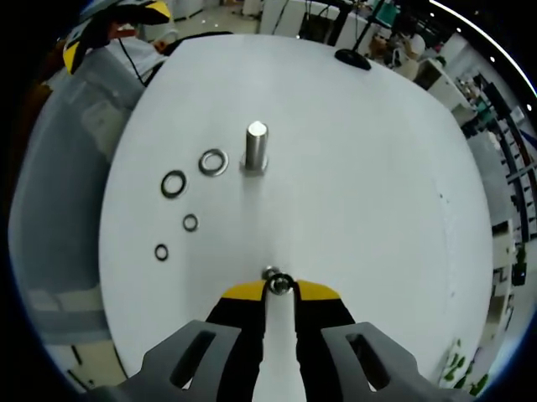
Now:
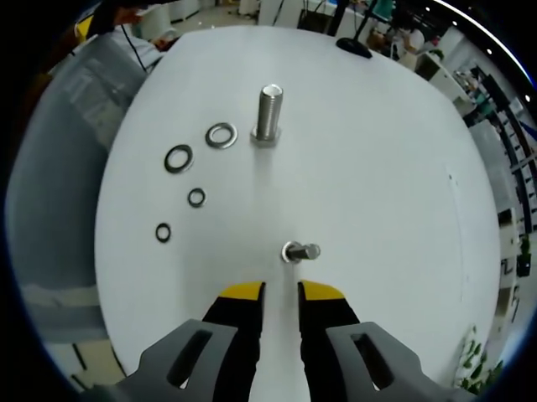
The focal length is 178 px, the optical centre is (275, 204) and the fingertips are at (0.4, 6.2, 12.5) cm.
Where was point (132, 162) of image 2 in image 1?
[132, 183]
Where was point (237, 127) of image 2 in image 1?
[227, 154]
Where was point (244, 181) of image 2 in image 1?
[233, 208]
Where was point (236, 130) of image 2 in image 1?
[227, 157]
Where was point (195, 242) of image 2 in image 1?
[189, 262]
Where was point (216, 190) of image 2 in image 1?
[208, 215]
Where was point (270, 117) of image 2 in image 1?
[257, 153]
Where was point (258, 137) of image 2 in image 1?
[247, 167]
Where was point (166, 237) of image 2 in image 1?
[164, 257]
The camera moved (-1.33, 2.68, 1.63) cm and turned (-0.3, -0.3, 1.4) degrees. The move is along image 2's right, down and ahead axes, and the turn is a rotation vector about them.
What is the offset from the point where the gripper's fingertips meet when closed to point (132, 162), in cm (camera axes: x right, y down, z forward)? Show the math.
Same point in image 1: (132, 183)
Lens distortion: too large to triangulate
Depth ≈ 15.5 cm
Right of the camera ≈ -16.8 cm
Down from the camera ≈ -5.0 cm
From the fingertips = (right, down, depth) - fingertips = (-16.8, -5.0, 15.5) - (0.4, 6.2, 12.5) = (-17.2, -11.2, 3.0) cm
Would closing now pinch that exact spot? no
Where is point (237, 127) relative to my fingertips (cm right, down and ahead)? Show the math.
Same point in image 1: (227, 154)
Lens distortion: too large to triangulate
Depth ≈ 18.3 cm
Right of the camera ≈ -4.3 cm
Down from the camera ≈ -8.6 cm
From the fingertips = (right, down, depth) - fingertips = (-4.3, -8.6, 18.3) - (0.4, 6.2, 12.5) = (-4.7, -14.8, 5.8) cm
Would closing now pinch that exact spot? no
